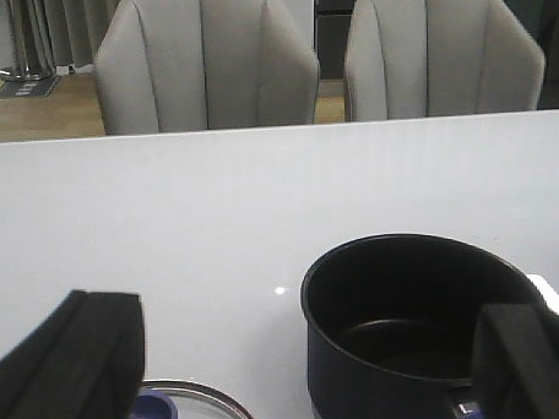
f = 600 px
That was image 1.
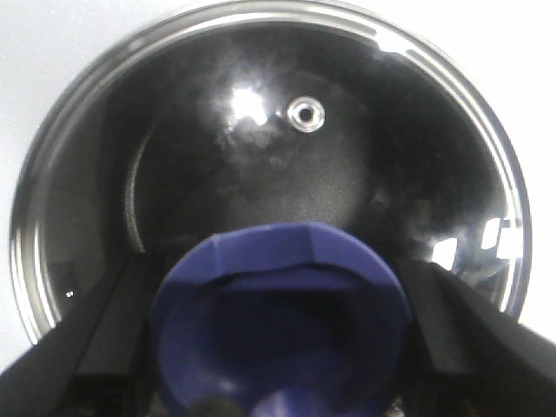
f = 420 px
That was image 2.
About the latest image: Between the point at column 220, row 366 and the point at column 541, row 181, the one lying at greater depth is the point at column 541, row 181.
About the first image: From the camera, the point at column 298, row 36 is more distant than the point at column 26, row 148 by 449 mm.
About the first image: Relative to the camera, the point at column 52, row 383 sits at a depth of 79 mm.
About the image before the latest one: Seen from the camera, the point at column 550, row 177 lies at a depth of 787 mm.
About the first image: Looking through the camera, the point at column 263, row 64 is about 1355 mm away.
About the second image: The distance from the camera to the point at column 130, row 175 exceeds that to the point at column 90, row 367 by 142 mm.
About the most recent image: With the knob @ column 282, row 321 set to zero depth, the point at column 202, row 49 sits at 48 mm.
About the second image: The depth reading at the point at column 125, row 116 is 160 mm.
